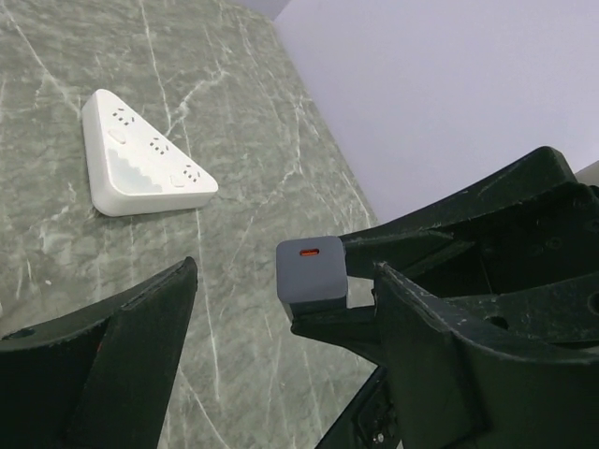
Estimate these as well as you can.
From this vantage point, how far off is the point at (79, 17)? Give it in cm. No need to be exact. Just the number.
41

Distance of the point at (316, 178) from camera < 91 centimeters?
Yep

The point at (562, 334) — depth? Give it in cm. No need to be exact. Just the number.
12

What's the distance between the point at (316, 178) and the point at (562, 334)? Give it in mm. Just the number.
538

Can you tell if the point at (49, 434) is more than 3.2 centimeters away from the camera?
Yep

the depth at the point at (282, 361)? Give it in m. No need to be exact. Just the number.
0.41

